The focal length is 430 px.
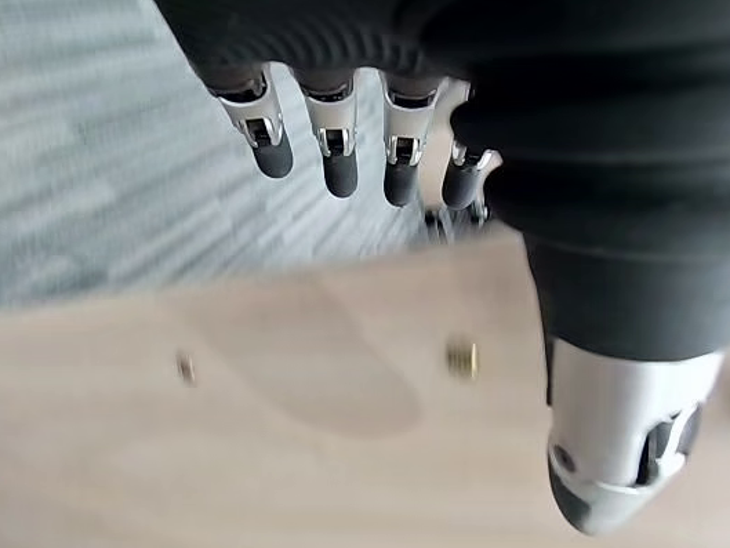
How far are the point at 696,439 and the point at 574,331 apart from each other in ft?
0.17

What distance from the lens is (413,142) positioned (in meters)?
0.17

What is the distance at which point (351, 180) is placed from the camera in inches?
7.80

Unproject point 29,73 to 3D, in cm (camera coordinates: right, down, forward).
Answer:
(-50.1, -29.8, 67.1)

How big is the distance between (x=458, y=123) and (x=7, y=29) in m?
0.86

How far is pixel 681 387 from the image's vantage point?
0.208 feet

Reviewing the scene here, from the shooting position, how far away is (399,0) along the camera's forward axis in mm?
57

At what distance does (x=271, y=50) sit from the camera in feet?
0.26

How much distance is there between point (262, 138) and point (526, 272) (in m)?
0.11

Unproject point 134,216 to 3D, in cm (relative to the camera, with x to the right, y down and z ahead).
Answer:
(-41.3, -10.3, 78.9)

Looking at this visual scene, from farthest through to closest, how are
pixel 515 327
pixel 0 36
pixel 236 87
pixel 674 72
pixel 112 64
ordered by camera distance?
1. pixel 112 64
2. pixel 0 36
3. pixel 236 87
4. pixel 515 327
5. pixel 674 72

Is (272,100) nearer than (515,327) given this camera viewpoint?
No

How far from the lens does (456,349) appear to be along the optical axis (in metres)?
0.11

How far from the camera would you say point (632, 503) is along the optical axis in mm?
76

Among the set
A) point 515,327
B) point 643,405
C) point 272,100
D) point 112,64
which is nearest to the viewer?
point 643,405

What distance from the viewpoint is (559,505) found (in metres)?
0.09

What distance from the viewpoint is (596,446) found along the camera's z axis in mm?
73

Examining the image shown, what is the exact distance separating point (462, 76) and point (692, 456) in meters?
0.09

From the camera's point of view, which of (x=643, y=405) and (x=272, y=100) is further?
(x=272, y=100)

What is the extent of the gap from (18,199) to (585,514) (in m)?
0.79

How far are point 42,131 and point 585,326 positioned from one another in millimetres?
832

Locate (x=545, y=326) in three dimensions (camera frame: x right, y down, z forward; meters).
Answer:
(0.031, 0.009, 0.074)

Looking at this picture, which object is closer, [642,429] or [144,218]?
[642,429]
